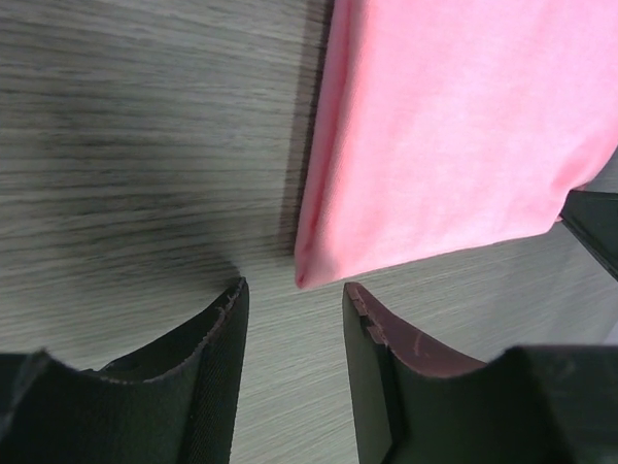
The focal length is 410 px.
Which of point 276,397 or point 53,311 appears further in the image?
point 276,397

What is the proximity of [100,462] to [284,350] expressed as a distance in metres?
0.142

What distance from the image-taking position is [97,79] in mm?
97

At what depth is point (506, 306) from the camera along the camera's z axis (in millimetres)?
309

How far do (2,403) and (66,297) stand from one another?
0.097 meters

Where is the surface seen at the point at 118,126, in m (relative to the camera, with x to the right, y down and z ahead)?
(-0.049, -0.027, 0.104)

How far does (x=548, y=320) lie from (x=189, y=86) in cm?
40.1

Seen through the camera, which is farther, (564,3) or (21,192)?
(564,3)

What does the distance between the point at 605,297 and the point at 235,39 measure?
53.0cm

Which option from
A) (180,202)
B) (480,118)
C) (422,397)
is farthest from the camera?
(480,118)

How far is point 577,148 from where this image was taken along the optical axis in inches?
9.17

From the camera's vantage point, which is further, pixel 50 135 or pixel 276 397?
pixel 276 397

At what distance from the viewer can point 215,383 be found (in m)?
0.086

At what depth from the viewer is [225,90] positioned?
115 millimetres

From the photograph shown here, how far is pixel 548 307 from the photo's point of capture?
368mm

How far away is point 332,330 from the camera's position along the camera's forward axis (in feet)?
0.640

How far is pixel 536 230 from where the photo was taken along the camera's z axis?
0.242 meters

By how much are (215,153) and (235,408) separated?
7.5 cm

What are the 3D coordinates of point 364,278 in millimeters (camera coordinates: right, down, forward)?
(26, 22, 191)

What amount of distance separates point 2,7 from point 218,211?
0.233ft

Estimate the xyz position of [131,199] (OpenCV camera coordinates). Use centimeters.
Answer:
(-5.0, -0.9, 11.4)

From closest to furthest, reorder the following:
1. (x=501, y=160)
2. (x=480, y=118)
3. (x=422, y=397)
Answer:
(x=422, y=397) → (x=480, y=118) → (x=501, y=160)

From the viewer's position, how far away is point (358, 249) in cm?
16.0
